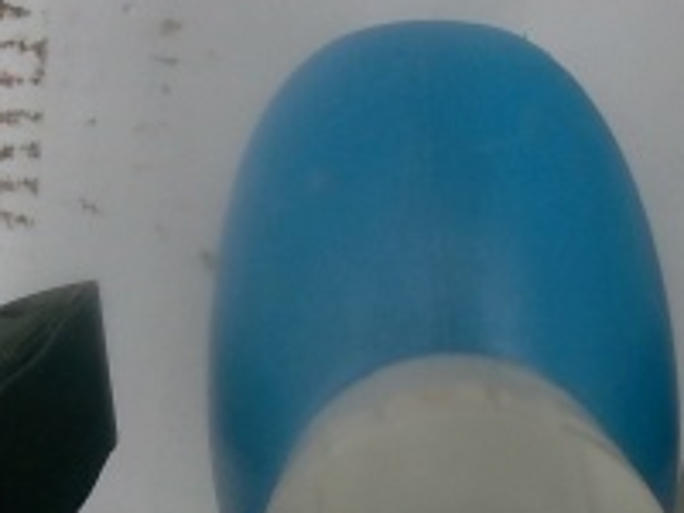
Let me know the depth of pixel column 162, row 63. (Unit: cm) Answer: About 23.4 cm.
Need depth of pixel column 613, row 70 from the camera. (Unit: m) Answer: 0.226 m from the camera.
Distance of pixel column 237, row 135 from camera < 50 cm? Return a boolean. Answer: true
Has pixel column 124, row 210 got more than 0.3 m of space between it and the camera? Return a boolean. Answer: false
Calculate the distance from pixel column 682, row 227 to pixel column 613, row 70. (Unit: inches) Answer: Best guess: 2.1 in.
